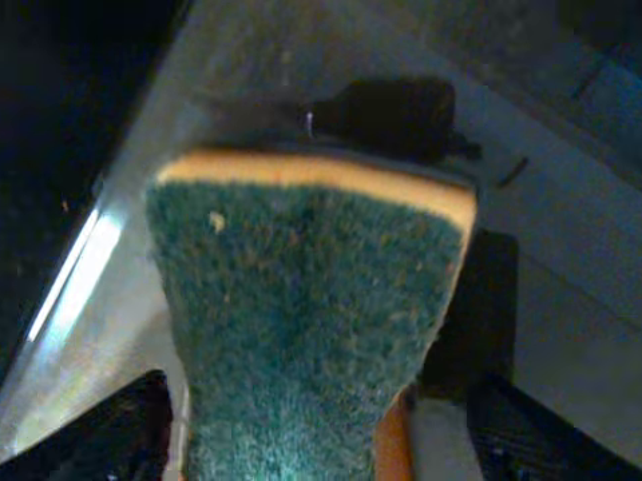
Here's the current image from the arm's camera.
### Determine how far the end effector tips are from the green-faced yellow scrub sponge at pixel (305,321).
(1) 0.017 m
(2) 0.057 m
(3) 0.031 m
(3)

